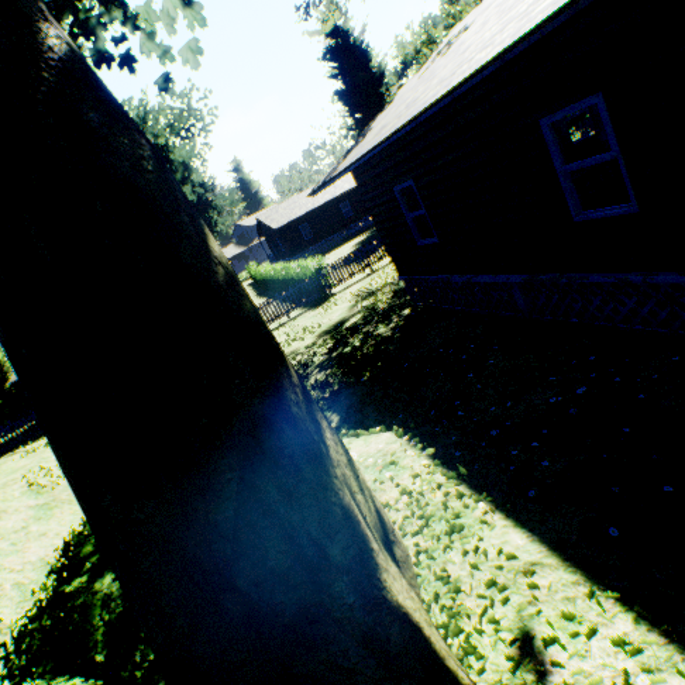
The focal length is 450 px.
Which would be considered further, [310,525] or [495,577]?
[495,577]

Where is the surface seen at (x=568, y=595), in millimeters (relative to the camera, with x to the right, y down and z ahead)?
(1719, 1955, 3651)

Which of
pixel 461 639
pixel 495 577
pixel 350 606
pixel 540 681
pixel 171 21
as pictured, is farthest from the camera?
pixel 171 21

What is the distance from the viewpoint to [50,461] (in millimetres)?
11518

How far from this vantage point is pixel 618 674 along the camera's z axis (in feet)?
10.0

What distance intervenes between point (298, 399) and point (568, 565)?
2662 millimetres

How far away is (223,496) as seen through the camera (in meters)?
2.61

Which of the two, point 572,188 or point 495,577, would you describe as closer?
point 495,577

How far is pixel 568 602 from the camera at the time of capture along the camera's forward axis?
142 inches

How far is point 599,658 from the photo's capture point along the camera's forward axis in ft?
10.4

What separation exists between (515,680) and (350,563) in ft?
5.47

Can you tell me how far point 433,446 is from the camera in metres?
6.22

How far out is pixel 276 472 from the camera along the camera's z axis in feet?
8.62

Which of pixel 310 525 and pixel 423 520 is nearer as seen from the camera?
pixel 310 525

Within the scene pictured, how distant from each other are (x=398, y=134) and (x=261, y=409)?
659 cm

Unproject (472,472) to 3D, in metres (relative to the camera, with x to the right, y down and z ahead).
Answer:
(1.48, 1.52, 5.40)

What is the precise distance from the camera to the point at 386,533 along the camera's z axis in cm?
384

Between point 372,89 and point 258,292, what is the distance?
2150 cm

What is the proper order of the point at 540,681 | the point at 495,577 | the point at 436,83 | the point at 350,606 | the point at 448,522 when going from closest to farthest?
the point at 350,606 < the point at 540,681 < the point at 495,577 < the point at 448,522 < the point at 436,83

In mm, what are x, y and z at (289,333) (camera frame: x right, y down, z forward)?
(-2365, -366, 19363)

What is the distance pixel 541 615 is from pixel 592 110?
16.3 m

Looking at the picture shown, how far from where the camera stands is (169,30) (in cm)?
920

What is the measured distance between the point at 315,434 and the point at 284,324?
18774mm
